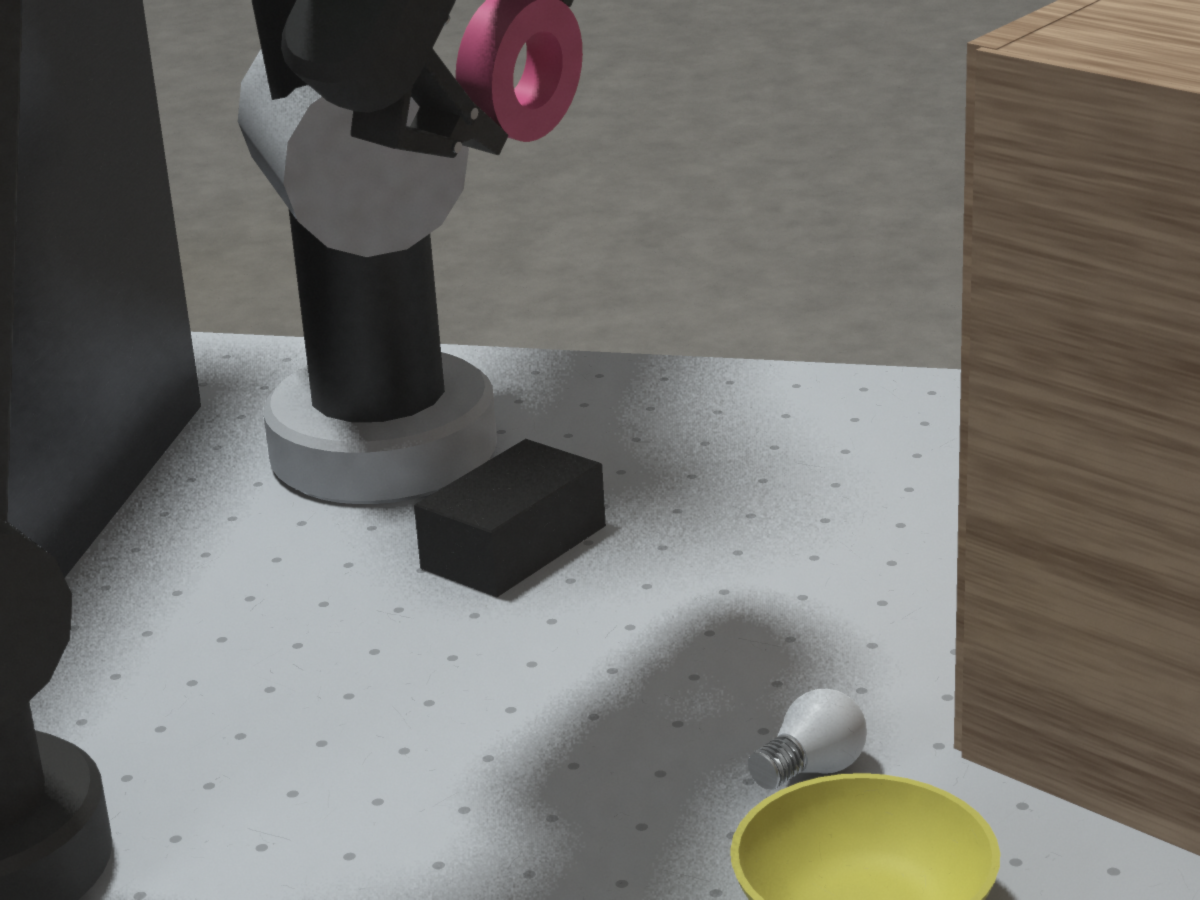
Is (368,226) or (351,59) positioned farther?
(368,226)

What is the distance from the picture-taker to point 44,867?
34.66 inches

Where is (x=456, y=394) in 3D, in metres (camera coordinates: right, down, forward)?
(-0.073, -0.028, 1.202)

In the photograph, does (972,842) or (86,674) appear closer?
(972,842)

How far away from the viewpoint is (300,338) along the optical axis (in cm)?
136.0

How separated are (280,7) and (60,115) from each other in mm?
115

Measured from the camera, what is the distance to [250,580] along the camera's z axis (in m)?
1.12

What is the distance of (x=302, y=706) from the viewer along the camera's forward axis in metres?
1.02

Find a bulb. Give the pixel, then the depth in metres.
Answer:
(811, 739), 0.932 metres

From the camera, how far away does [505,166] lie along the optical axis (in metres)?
3.74

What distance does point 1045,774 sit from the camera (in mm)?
930

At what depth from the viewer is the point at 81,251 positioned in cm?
112.8

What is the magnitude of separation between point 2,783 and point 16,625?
0.07 meters

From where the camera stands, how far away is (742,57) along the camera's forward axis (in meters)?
4.16

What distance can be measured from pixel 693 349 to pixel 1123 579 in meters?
2.23

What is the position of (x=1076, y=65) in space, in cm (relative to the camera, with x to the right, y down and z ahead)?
(16.1, -13.0, 80.2)

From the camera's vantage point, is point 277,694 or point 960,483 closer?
point 960,483

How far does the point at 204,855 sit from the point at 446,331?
2.28 metres
